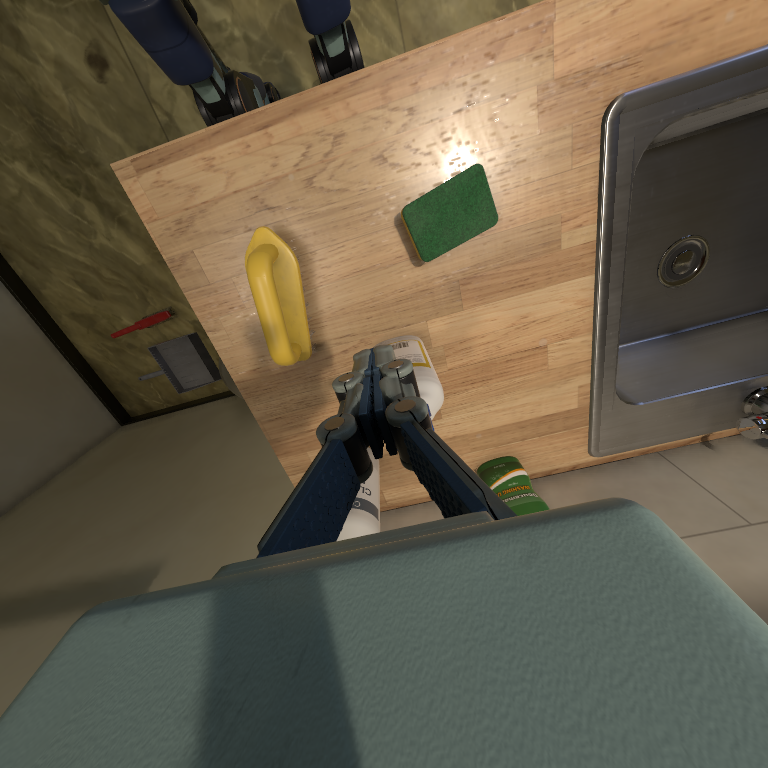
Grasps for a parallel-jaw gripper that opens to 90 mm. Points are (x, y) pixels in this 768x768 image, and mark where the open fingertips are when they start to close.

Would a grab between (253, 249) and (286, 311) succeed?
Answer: No

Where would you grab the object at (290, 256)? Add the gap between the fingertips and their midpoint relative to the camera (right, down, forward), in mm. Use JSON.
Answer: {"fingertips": [[241, 291], [309, 315]], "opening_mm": 79, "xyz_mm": [-126, -94, 346]}

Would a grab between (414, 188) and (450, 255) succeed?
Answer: Yes

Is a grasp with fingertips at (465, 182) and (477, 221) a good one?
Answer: No

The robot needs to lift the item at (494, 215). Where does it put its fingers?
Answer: [[431, 178], [459, 252]]

